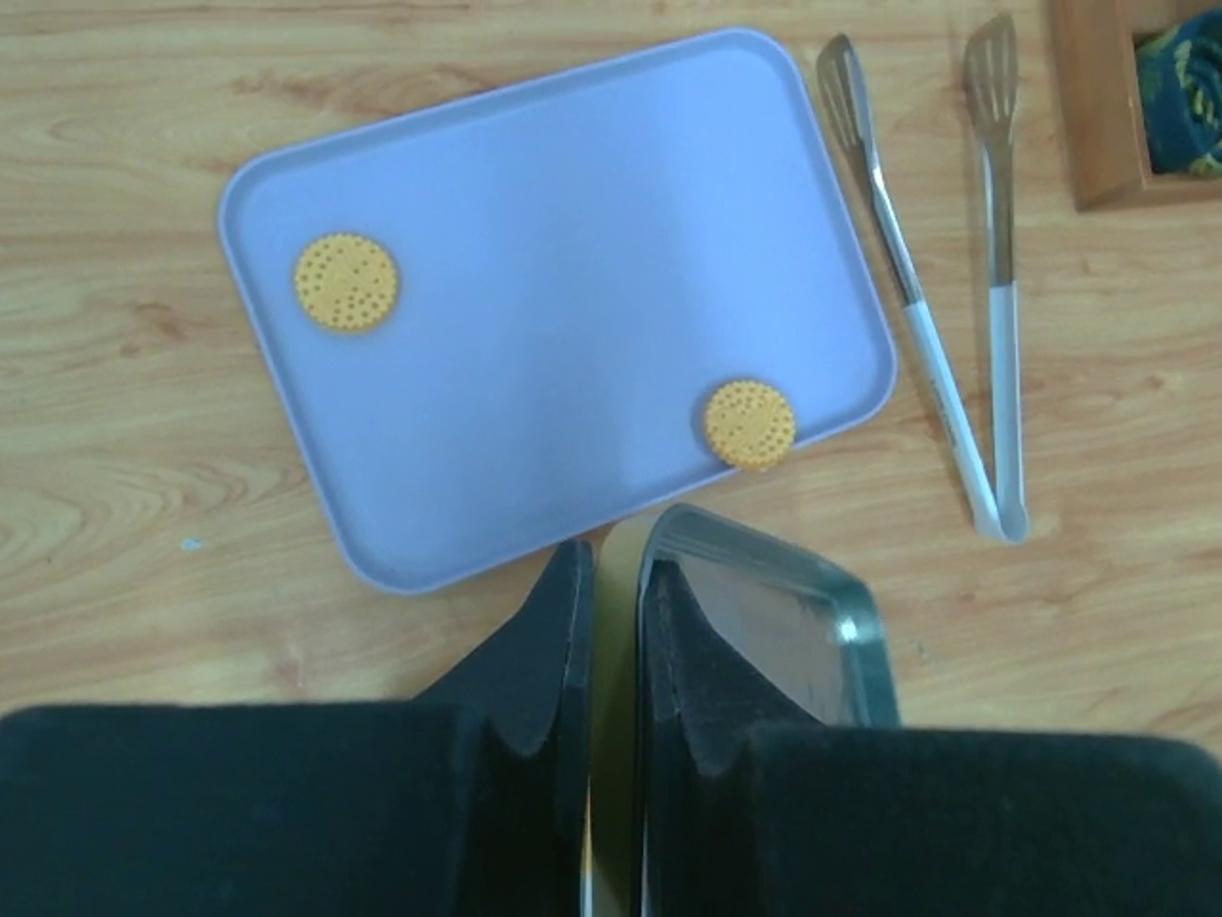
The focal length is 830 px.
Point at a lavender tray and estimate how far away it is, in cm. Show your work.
Location: (564, 247)
Edge pixels: (279, 397), (843, 199)
Size in the image = √((843 − 279)² + (397 − 199)²) = 598 px
Physical size ≈ 31.3 cm
Depth = focal length × physical size / size in the image = 830 × 31.3 / 598 = 43.4 cm
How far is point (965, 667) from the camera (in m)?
0.471
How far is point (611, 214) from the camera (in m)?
0.429
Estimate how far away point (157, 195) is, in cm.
38.7
